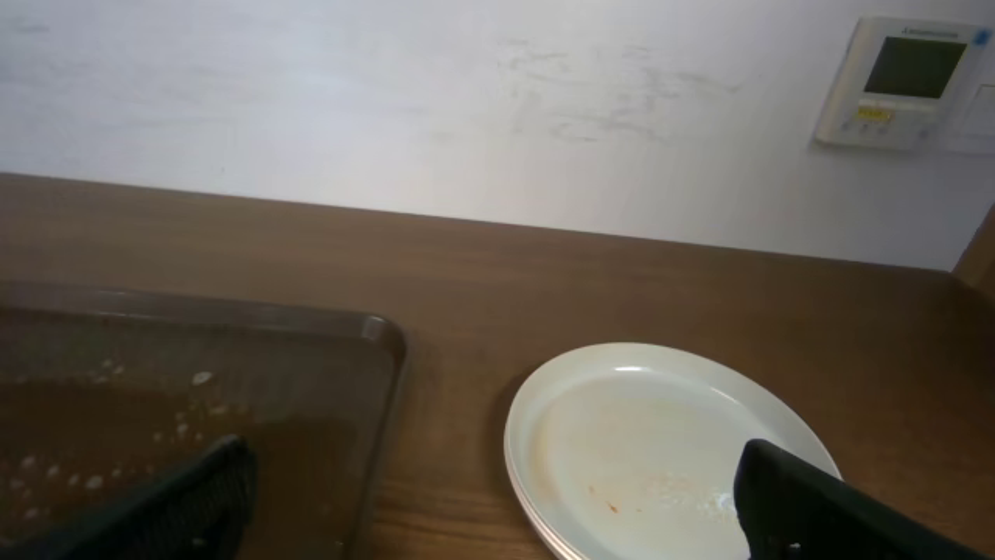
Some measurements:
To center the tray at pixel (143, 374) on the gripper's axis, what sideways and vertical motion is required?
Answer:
left 9.4in, down 5.1in
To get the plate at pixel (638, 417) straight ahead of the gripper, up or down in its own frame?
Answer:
down
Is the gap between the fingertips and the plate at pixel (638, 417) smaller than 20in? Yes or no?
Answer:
yes
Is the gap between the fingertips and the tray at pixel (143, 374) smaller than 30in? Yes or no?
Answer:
yes
